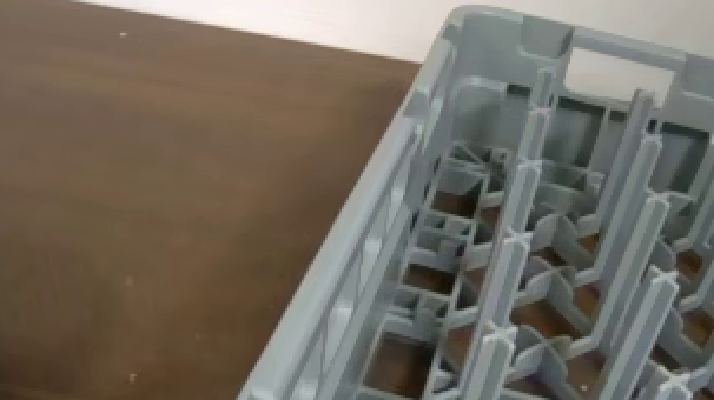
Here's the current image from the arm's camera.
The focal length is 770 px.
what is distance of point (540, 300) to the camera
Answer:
Depth: 0.369m.
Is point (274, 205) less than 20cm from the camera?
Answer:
No.
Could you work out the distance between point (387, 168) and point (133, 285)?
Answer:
I'd say 0.152m.
